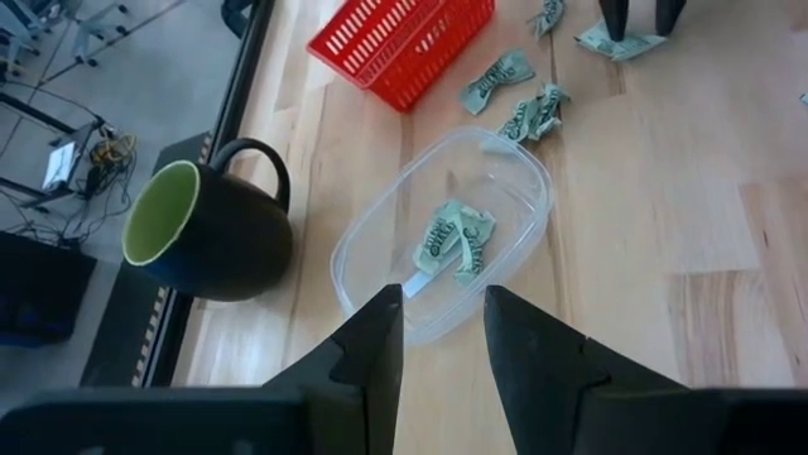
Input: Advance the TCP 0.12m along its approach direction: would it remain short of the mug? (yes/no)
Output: Yes.
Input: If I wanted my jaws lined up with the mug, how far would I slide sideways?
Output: I'd say 0.150m to the left.
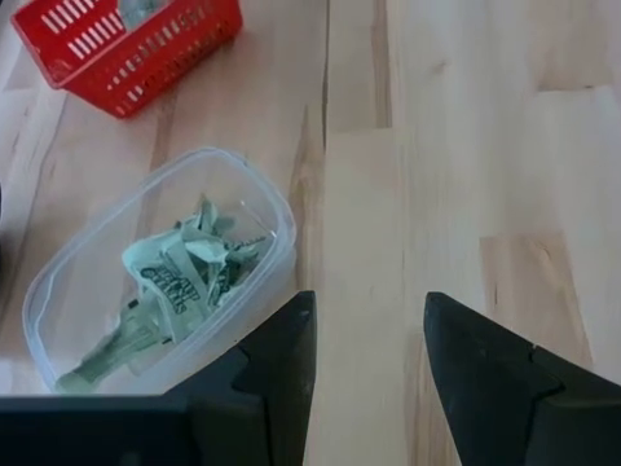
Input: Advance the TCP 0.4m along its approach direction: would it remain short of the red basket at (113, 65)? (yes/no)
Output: No.
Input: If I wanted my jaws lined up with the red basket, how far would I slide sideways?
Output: I'd say 0.163m to the left.
